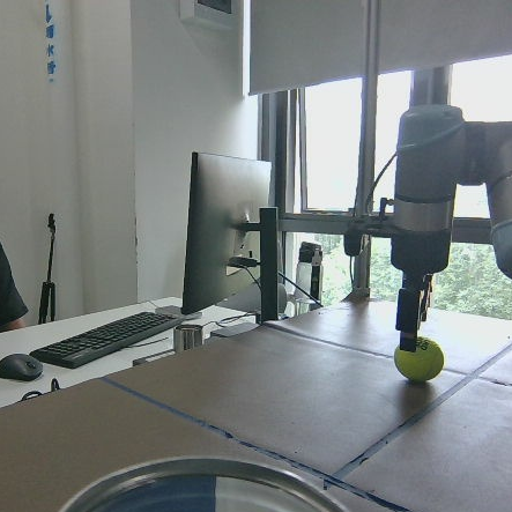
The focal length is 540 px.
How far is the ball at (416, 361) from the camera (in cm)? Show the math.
Physical size ≈ 6.4 cm
Endpoints: (399, 370), (441, 350)
Size in pixels = √((441 − 399)² + (370 − 350)²) = 47 px
Distance from the camera = focal length × physical size ÷ size in pixels = 540 × 6.4 ÷ 47 = 73.5 cm
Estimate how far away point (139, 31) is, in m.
2.33
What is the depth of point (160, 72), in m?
2.44
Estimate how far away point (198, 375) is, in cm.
82.3
